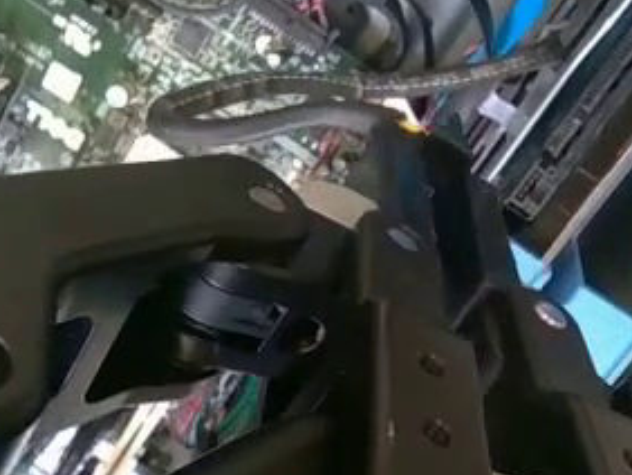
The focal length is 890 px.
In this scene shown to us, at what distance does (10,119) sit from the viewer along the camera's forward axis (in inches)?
14.76

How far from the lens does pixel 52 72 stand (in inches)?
14.35

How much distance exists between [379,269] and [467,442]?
0.121ft

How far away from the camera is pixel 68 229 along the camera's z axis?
0.097m

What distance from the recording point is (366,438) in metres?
0.085

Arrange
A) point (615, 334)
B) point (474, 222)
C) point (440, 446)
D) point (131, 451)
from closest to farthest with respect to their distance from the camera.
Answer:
point (440, 446) → point (474, 222) → point (615, 334) → point (131, 451)

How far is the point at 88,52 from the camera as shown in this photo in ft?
1.173

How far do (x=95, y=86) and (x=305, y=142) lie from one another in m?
0.088

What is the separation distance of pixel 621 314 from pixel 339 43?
0.174 m

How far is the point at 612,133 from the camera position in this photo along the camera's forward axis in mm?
200

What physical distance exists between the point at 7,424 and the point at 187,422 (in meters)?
0.259

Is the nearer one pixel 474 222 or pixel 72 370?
pixel 72 370

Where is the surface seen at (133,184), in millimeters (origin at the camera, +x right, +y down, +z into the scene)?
(-22, -6, 110)

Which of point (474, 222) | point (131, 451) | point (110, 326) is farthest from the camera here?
point (131, 451)

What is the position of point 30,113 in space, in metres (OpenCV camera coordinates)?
(-0.116, -0.051, 0.373)

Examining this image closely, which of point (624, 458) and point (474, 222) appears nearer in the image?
point (624, 458)

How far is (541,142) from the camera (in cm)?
20.6

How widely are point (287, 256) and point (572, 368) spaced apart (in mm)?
42

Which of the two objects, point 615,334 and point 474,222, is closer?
point 474,222

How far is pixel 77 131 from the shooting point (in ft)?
1.215

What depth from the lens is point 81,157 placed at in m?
0.374

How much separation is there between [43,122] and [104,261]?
0.962 ft

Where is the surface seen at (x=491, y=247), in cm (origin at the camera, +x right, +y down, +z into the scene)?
(2.9, 0.2, 14.4)
